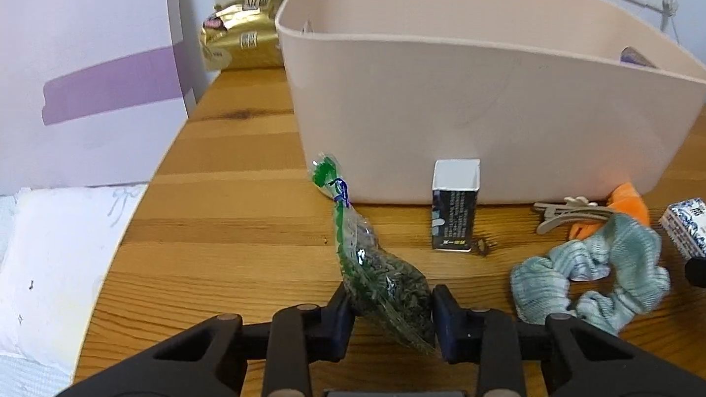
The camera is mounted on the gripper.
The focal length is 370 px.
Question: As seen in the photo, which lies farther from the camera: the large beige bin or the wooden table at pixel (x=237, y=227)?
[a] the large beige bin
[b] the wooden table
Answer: b

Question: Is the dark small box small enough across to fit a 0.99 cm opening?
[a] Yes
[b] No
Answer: b

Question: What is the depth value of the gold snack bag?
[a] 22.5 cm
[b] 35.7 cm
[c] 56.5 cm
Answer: b

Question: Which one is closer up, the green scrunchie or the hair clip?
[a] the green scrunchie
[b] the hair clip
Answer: a

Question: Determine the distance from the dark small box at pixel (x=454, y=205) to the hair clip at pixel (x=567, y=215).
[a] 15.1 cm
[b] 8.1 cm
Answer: b

